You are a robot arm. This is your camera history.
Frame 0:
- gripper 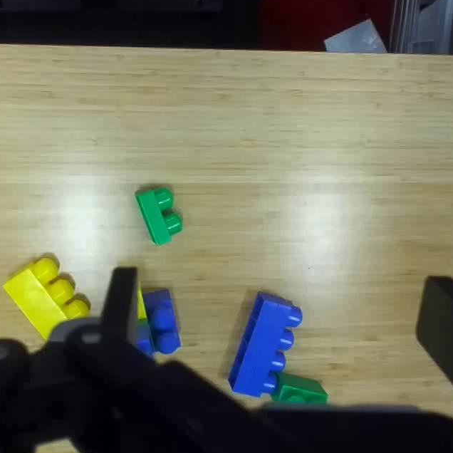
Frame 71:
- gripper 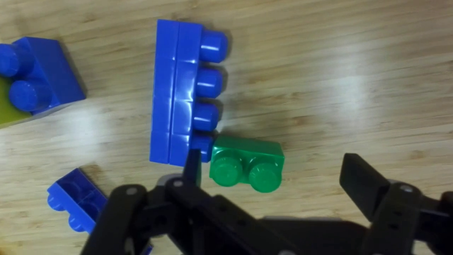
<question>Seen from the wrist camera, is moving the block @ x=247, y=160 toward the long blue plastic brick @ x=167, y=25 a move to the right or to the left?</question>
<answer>left</answer>
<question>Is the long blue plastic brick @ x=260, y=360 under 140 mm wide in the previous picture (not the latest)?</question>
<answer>Yep</answer>
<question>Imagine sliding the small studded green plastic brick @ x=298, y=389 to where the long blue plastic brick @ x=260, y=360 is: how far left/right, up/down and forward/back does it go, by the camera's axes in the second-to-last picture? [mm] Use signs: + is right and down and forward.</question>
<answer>(-48, -37, -3)</answer>
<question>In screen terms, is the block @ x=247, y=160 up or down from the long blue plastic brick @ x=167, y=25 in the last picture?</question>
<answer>down</answer>
